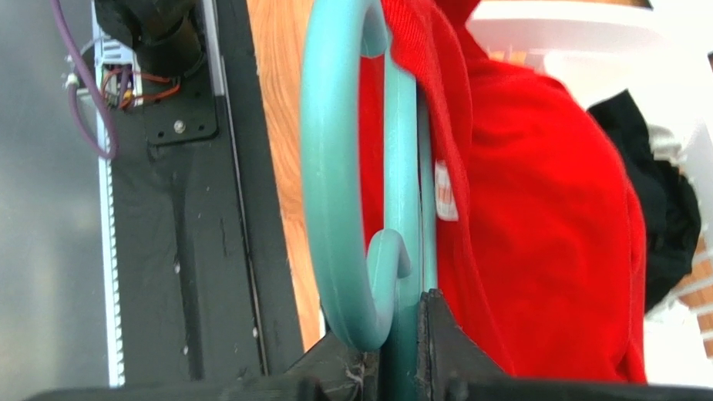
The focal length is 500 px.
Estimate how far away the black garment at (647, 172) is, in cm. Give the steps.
Actual size ≈ 15.5 cm
Opposite edges: (624, 92), (679, 281)
Apparent size = √((679 - 624)² + (281 - 92)²) = 197 px
Distance from the camera = focal length · actual size / apparent size = 500 · 15.5 / 197 = 39.3 cm
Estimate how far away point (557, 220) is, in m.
0.281
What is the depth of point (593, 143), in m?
0.284
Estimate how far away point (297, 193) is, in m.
0.498
